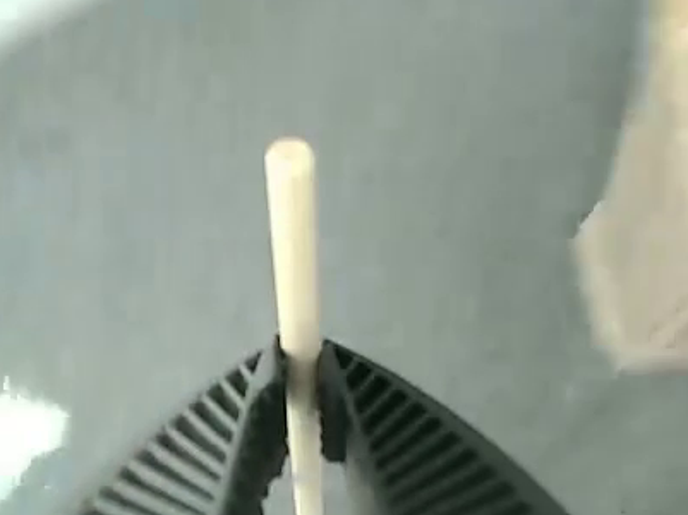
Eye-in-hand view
point-to-point distance the wooden chopstick near (290, 258)–the spot at (621, 217):
198 millimeters.
camera-to-wooden chopstick near (290, 258) distance:
111 millimeters.
closer to viewer the spot at (148, 234) vs the spot at (168, 505):
The spot at (168, 505).
the spot at (565, 472) depth (from camera):
325 millimeters.
the spot at (621, 217) distance from viewpoint:
277 millimeters.
